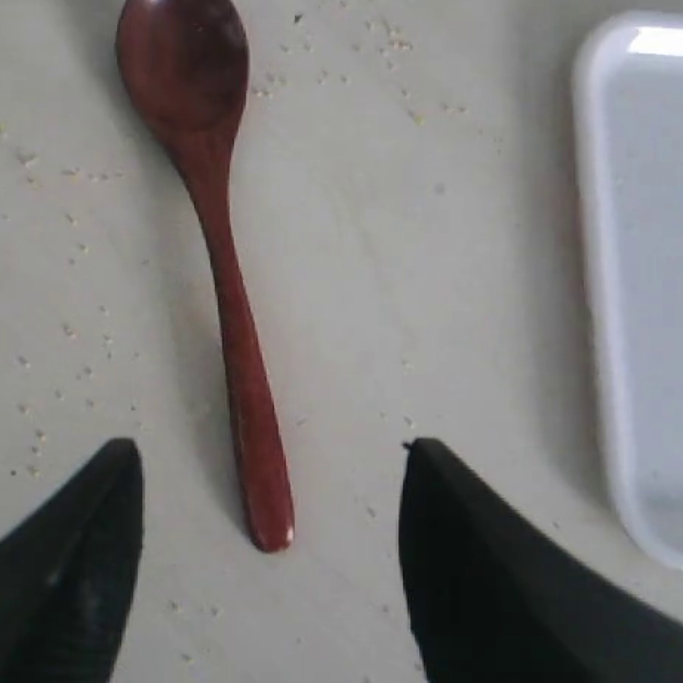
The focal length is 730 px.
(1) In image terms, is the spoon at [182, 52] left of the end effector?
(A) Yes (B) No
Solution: A
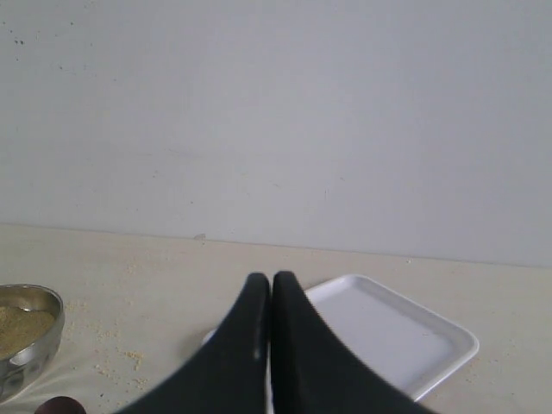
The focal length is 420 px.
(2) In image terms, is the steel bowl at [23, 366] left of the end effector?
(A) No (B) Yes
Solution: B
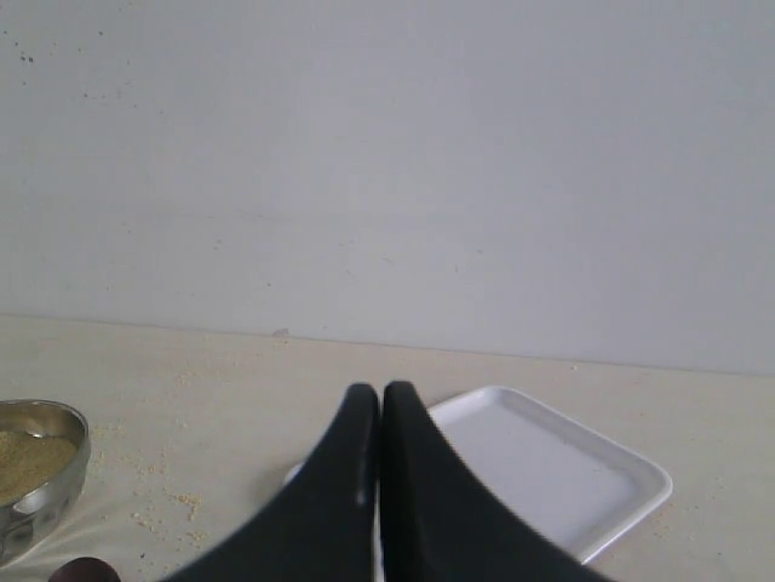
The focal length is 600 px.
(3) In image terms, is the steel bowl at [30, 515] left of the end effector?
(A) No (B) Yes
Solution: B
